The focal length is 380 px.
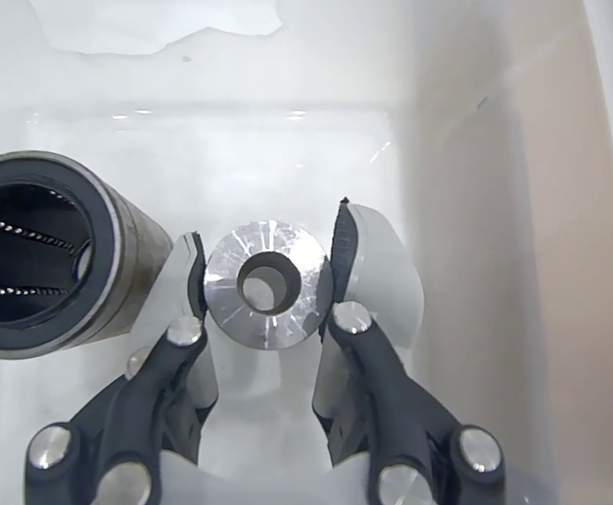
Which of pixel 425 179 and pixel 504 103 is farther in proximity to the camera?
pixel 425 179

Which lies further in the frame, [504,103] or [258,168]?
[258,168]

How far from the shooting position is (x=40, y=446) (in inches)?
2.55

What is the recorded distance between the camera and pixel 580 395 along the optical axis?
0.276 feet

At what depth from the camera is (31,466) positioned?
0.062m

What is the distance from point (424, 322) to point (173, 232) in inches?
4.42

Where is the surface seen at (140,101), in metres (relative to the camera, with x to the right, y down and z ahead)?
(-0.074, -0.066, 0.156)

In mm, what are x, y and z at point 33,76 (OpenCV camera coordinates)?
(-108, -69, 133)

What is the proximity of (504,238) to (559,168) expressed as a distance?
0.026 meters

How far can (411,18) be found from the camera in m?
0.119

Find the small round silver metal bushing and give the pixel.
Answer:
[265,286]

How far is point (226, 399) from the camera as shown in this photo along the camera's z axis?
0.151m

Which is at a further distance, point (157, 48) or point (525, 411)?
point (157, 48)

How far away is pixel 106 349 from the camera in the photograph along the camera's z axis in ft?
0.483

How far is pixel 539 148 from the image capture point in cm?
9.4

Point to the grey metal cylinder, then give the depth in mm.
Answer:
(22, 264), 100 mm

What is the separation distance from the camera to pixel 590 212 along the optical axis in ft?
0.265

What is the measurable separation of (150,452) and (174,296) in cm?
4.5

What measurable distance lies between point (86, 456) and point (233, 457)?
9.3 centimetres

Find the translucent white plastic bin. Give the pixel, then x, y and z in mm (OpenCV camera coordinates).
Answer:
(607,72), at (63, -38, 76)
